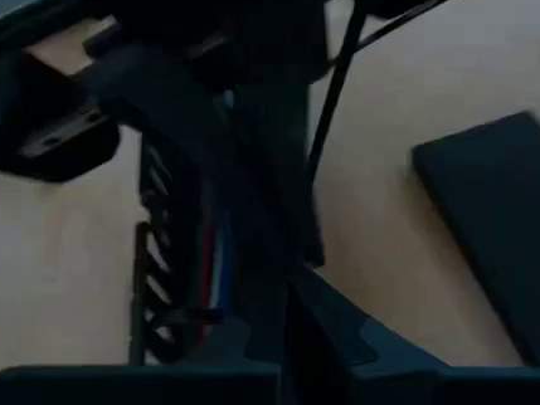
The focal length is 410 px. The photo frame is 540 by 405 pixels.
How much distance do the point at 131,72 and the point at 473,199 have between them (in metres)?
0.14

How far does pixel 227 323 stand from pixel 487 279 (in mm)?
114

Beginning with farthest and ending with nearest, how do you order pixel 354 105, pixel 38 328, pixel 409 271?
pixel 354 105 → pixel 38 328 → pixel 409 271

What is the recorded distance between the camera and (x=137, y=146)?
27.2 cm

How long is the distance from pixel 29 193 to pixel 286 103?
0.725 ft

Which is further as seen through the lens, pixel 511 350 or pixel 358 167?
pixel 358 167

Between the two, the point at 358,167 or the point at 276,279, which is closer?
the point at 276,279

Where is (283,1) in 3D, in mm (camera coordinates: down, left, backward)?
(-60, -4, -125)

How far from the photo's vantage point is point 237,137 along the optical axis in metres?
0.13

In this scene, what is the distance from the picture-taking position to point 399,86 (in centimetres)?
24.4

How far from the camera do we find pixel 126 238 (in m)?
0.22

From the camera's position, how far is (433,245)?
16.8 centimetres

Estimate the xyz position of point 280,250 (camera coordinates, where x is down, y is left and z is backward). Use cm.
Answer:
(1.5, -0.3, -13.0)

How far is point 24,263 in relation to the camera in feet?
0.75

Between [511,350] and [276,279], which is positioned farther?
[511,350]

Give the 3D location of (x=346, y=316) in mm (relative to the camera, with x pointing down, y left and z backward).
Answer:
(21, -14, -76)

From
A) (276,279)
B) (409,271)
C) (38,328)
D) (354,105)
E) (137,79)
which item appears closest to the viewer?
(276,279)

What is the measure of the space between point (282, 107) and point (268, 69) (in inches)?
0.48

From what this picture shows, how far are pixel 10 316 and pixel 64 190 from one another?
87 millimetres

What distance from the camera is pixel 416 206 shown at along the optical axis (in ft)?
0.60

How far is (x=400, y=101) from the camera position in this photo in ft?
0.77

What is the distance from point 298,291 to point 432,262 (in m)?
0.10

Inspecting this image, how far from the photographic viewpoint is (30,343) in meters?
0.19
